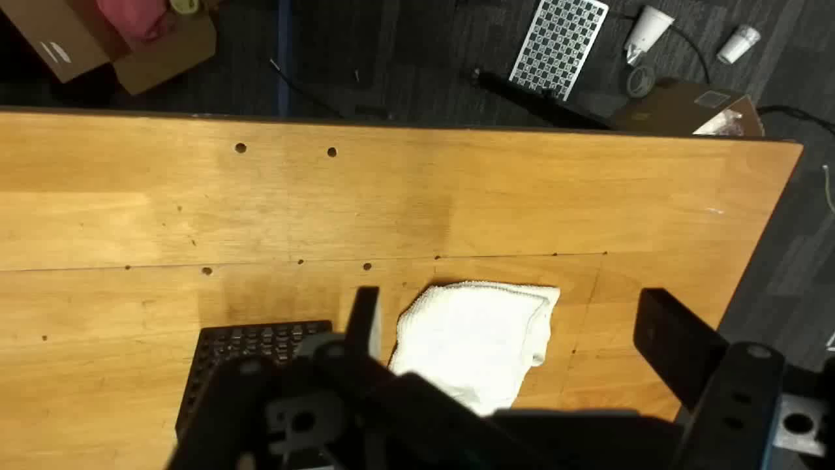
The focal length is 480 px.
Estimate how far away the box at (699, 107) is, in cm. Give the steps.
Physical span ≈ 35.6 cm
Opposite edges: (624, 106), (755, 108)
Span in pixels = √((755 - 624)² + (108 - 106)²) = 131 px
Distance from the camera = focal length · physical span / span in pixels = 480 · 35.6 / 131 = 130.4 cm
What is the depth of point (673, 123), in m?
1.275
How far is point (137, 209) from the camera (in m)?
0.433
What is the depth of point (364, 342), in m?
0.124
